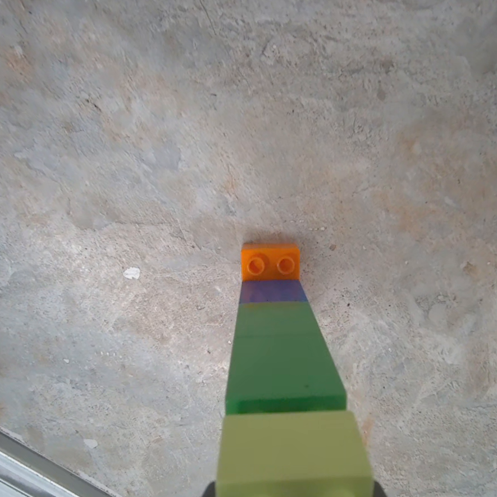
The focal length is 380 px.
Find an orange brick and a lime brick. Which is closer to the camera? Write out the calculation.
Orange brick: pixel (268, 261), depth ≈ 20.9 cm
Lime brick: pixel (294, 469), depth ≈ 7.5 cm
Depths: 7.5 < 20.9
Closer: lime brick
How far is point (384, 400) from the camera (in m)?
0.255
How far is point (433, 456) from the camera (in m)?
0.270
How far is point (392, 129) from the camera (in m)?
0.213
